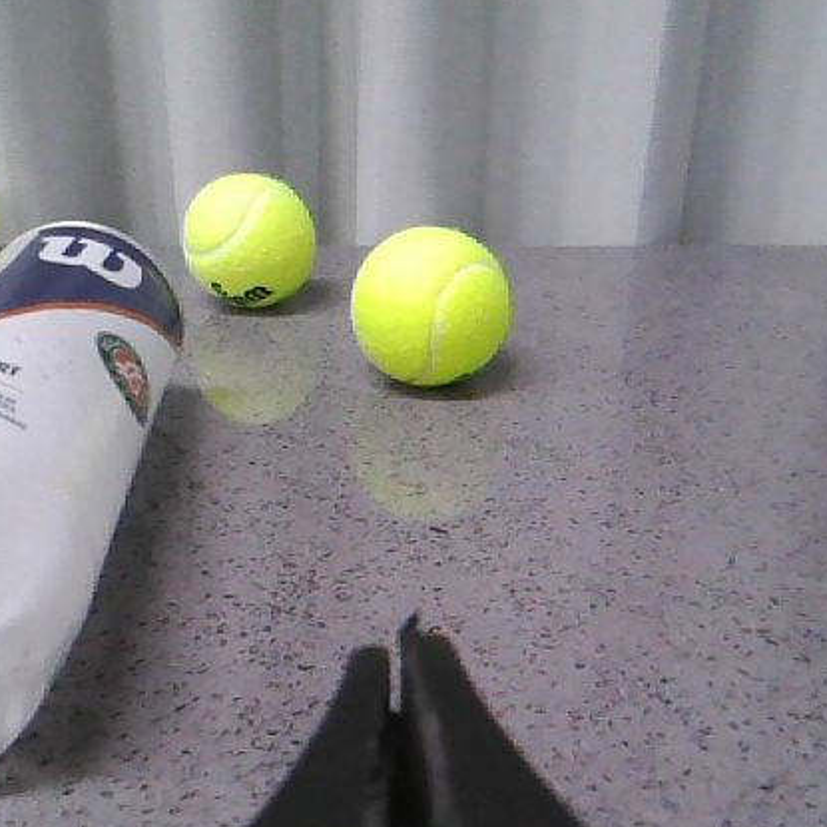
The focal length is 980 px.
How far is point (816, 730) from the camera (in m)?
0.235
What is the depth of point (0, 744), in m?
0.206
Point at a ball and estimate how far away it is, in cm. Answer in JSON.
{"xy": [246, 224], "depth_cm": 48.6}
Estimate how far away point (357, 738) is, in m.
0.089
